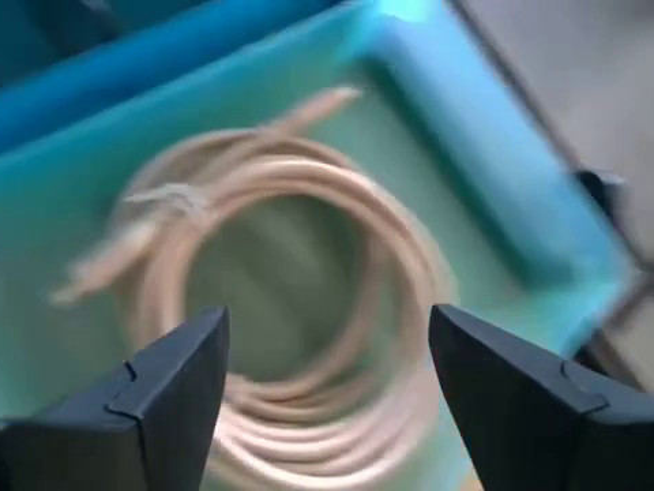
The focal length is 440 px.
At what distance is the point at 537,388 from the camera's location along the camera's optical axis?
0.226ft

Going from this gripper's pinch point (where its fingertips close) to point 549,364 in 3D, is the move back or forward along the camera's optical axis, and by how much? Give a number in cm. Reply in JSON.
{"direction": "back", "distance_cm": 3.4}

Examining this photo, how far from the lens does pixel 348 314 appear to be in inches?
9.35

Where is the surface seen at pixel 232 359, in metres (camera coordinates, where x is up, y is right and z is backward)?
(-0.055, -0.046, -0.208)

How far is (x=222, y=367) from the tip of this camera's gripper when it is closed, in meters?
0.03

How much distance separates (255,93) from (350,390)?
0.551 feet

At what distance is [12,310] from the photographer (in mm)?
177

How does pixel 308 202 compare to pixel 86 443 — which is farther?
pixel 308 202

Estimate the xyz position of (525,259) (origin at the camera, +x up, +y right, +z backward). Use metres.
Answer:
(-0.009, 0.118, -0.271)

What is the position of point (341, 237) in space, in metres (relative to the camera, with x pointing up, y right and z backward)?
(0.004, 0.007, -0.245)

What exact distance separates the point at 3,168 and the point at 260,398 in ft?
0.49

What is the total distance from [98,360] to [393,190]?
0.583 feet

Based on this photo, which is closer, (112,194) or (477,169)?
(112,194)

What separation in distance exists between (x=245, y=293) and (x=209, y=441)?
133 millimetres

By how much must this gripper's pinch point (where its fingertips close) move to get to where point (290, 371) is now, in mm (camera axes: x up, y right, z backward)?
(-44, -21, -108)

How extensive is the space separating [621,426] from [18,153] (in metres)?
0.22

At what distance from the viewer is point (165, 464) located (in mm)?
64

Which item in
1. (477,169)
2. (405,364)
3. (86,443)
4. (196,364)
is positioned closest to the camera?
(86,443)

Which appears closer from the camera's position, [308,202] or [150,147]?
[150,147]

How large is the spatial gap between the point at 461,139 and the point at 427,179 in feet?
0.10

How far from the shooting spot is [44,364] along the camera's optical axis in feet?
0.58

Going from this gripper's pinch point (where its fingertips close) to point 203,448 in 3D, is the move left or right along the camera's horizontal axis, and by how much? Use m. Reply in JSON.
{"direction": "left", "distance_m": 0.026}

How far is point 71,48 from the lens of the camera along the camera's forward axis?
8.26 inches

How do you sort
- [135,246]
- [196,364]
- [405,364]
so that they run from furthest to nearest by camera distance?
[405,364]
[135,246]
[196,364]

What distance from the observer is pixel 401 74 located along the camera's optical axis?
25.5 centimetres

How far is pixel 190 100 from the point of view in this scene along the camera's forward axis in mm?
216

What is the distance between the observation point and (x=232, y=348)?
209 mm
